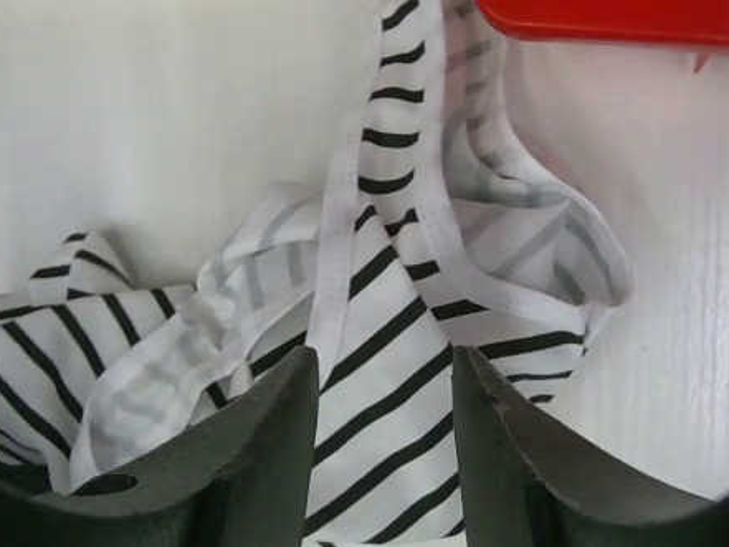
how far between pixel (260, 332) and pixel (576, 296)
Answer in centimeters.
Answer:
11.3
At what distance from the camera does pixel (260, 332) appear (centimeters)?
Answer:
22.8
Estimate the distance from the camera to pixel (594, 473). Answer in centimeters.
Answer:
7.8
Which has the lower depth value, pixel (30, 468) or pixel (576, 296)?
Answer:
pixel (576, 296)
Camera-to-pixel (367, 10) range (centimeters)?
Answer:
27.7
How far off is pixel (228, 42) from whoever took this picture (centimeters)?
Answer:
30.0
Give an estimate of the distance between pixel (367, 10) and pixel (594, 473). Answer in centimeters.
Answer:
24.3
